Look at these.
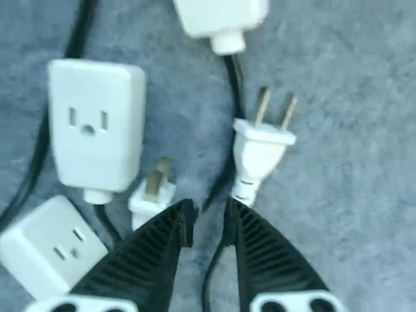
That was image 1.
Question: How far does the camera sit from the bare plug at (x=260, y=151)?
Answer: 4.4 in from the camera.

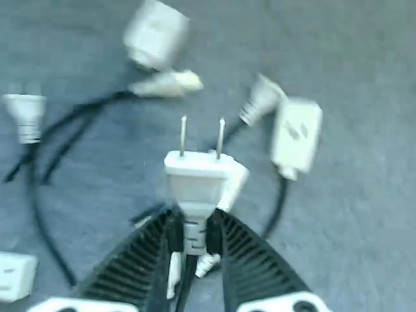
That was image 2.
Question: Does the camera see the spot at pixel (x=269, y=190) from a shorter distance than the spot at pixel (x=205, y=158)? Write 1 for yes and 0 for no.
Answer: 0

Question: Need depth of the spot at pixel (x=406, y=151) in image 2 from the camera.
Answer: It's 9.5 in away.

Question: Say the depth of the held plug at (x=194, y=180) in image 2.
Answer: I'd say 4.6 in.

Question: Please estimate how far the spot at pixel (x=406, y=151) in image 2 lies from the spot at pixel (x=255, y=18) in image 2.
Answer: Roughly 6.7 in.

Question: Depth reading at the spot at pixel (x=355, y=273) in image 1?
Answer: It's 5.6 in away.

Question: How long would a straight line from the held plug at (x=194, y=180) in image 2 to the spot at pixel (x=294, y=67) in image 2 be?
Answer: About 7.0 in, straight-line.

